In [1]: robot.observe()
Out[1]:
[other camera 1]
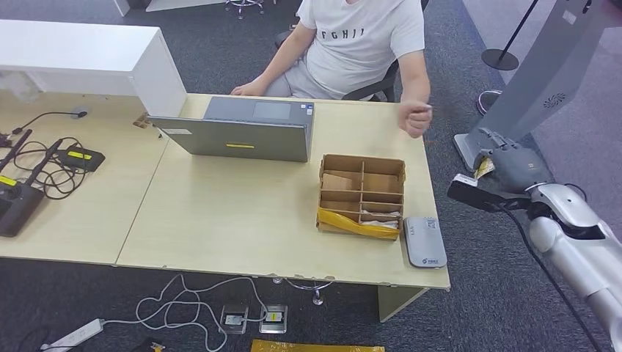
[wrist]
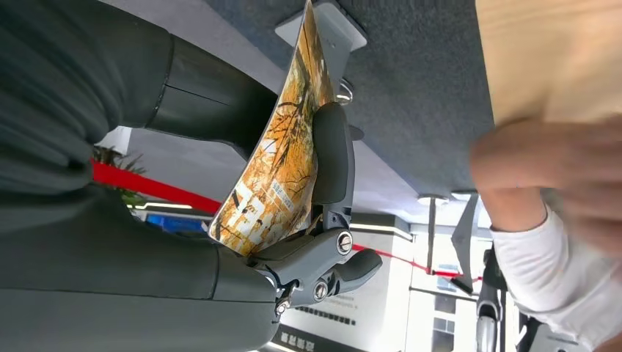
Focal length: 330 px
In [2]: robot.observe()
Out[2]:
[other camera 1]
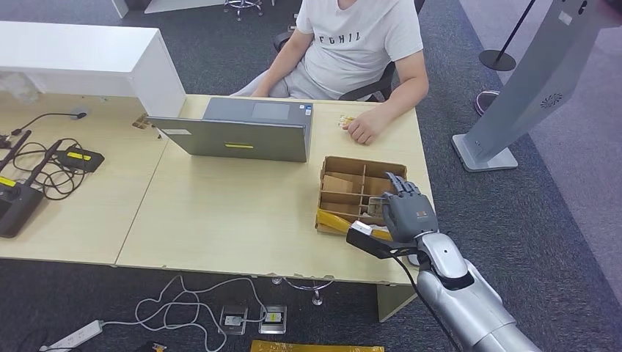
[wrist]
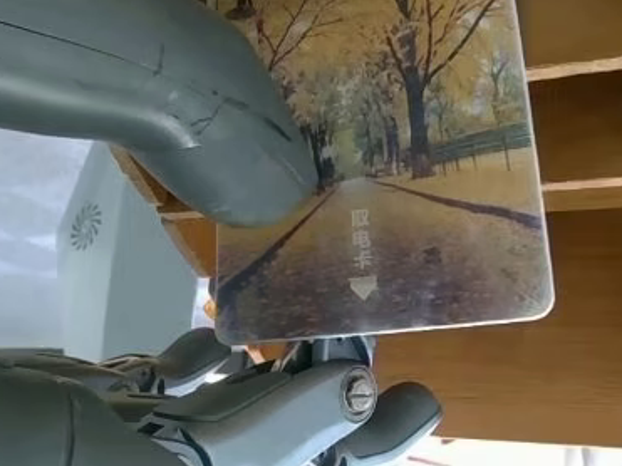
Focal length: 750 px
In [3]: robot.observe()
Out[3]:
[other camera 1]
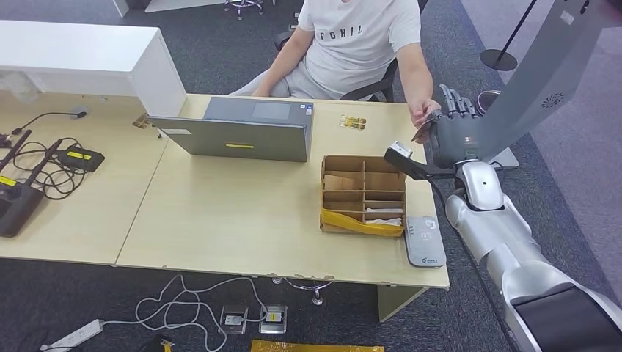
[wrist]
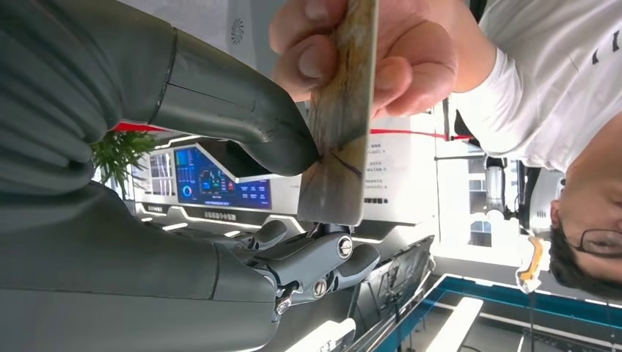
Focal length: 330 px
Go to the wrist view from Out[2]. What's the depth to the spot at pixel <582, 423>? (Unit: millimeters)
Somewhere near 200 mm.
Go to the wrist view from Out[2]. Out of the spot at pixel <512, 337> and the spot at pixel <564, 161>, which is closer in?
The spot at pixel <564, 161>, I think.
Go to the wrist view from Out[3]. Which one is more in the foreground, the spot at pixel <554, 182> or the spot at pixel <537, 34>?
The closer one is the spot at pixel <537, 34>.
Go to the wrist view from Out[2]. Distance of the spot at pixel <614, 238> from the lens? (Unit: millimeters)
Approximately 215 mm.
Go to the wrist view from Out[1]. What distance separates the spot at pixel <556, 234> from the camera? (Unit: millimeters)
521 mm, roughly.
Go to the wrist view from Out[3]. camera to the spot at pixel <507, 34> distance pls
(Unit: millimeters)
The depth is 550 mm.
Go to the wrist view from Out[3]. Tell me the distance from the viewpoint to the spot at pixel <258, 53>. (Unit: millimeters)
Close to 1097 mm.
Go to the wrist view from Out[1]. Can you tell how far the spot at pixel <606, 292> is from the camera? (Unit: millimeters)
Approximately 522 mm.
